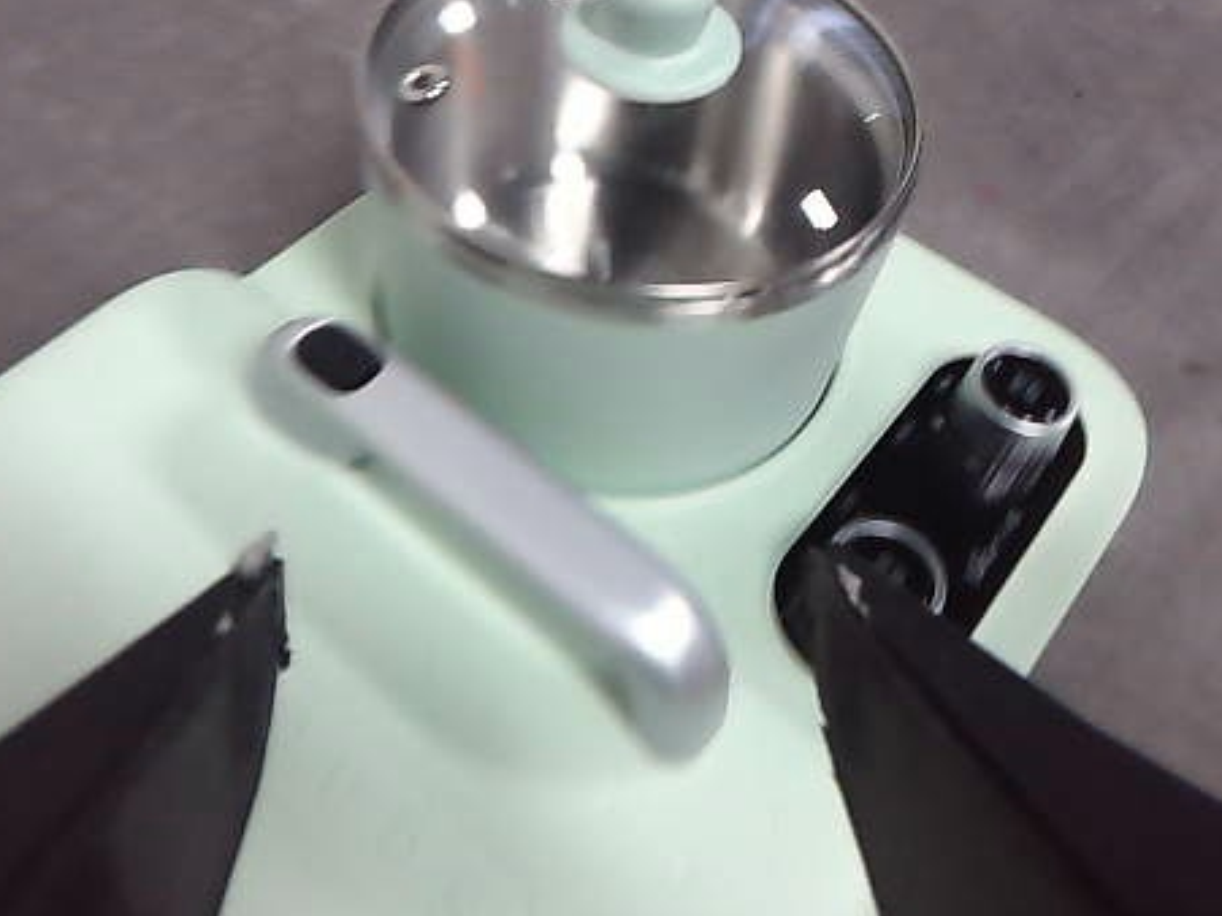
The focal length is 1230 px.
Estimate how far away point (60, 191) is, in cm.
50.2
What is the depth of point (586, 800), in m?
0.27
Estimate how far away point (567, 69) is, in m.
0.34
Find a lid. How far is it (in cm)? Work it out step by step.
Pixel: (711, 82)
Edges: (360, 86), (917, 148)
Apparent span = √((917 − 360)² + (148 − 86)²) = 560 px
True span ≈ 15.2 cm
Distance = focal length × true span / apparent span = 1230 × 15.2 / 560 = 33.4 cm
